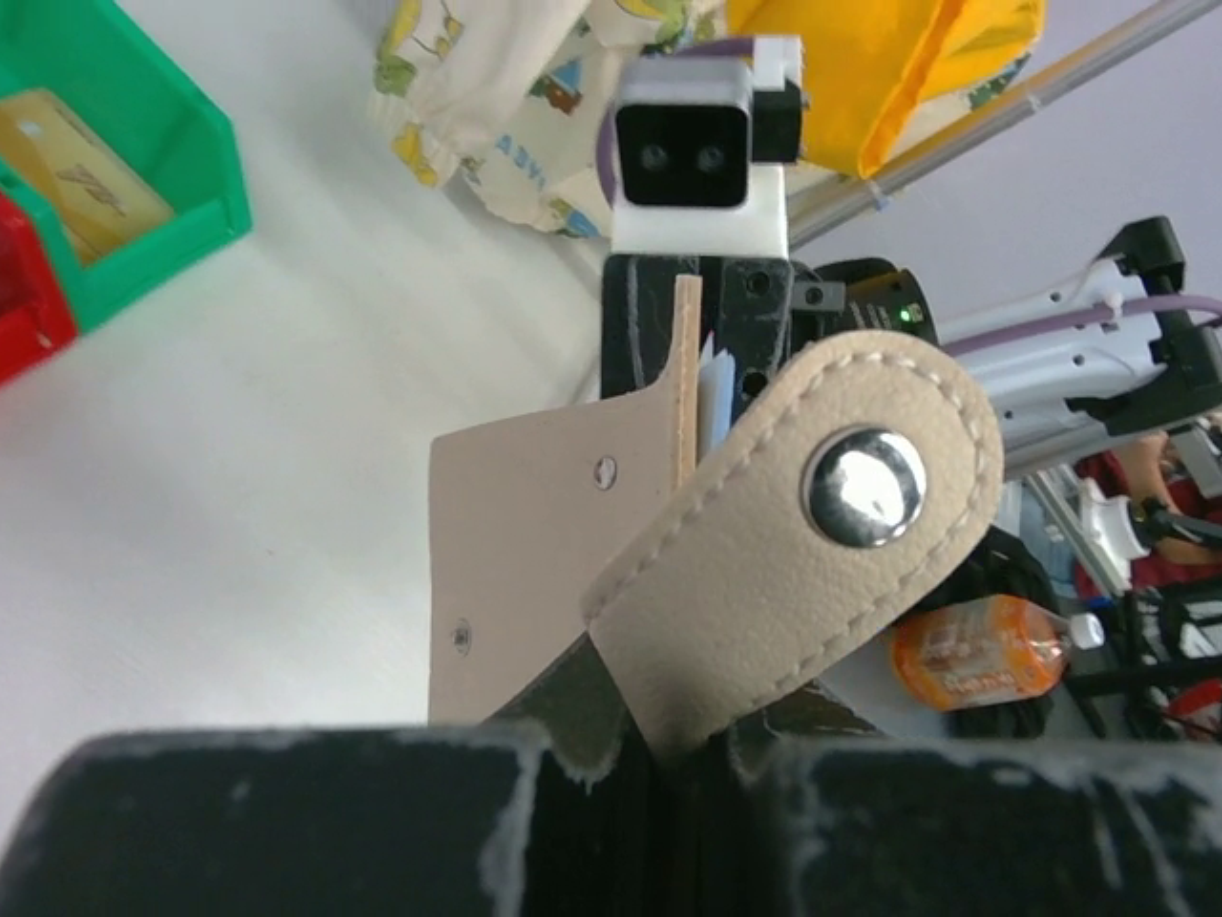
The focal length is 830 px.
- 8 in wide hole, the orange bottle pass or not
- yes
- ok so the gold card and the orange bottle, which one is further away from the camera in this shot
Use a full sentence.
- Between the gold card and the orange bottle, the more distant from the lens is the orange bottle.
- how big is the orange bottle lengthwise
Use a full sentence.
- The length of the orange bottle is about 8.1 in.
